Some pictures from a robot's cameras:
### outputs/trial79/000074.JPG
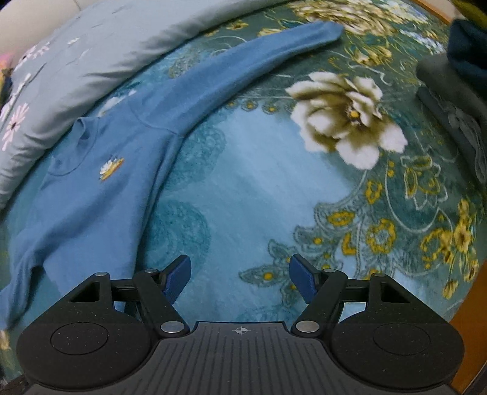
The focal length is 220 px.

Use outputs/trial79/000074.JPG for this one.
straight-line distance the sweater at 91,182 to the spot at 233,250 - 234 mm
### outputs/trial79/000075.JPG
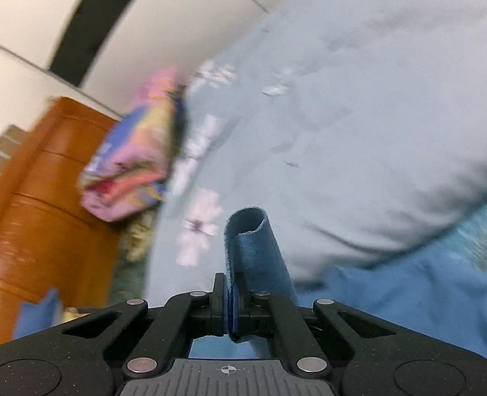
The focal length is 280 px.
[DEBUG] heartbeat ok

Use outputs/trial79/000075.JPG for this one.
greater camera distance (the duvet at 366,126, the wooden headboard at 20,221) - The wooden headboard
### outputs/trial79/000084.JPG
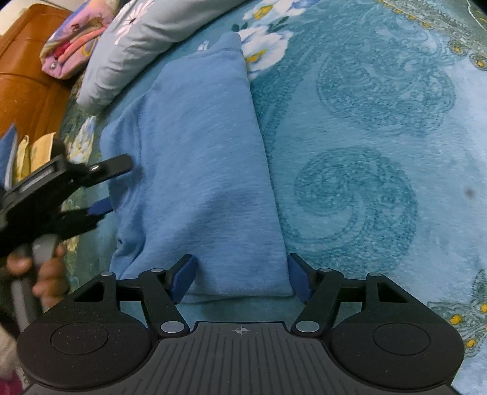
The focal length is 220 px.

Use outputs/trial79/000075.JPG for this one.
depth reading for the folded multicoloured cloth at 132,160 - 918 mm
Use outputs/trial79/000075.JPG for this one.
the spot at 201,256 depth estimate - 462 mm
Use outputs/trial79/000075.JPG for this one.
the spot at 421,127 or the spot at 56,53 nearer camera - The spot at 421,127
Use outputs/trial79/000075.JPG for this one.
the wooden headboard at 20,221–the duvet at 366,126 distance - 1123 mm
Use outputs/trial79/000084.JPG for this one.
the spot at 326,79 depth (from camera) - 159 mm
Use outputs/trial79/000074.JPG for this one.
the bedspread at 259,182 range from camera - 240 mm
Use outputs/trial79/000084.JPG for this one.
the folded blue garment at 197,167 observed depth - 152 mm
